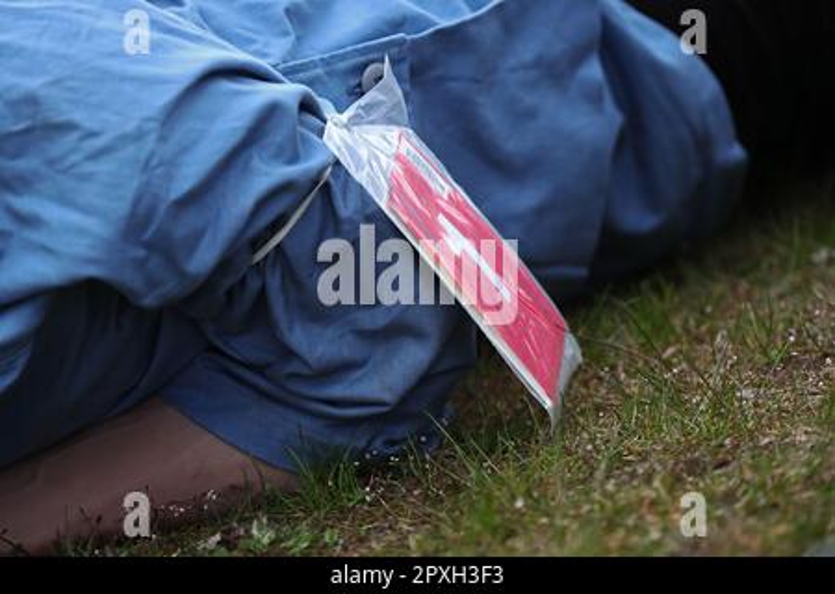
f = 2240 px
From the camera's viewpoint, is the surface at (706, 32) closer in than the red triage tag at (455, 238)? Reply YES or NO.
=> NO
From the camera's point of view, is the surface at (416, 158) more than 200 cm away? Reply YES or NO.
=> NO
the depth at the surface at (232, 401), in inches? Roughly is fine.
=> 51 in
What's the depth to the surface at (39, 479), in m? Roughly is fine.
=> 1.26 m
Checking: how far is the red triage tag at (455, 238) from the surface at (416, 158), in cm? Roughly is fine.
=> 6 cm
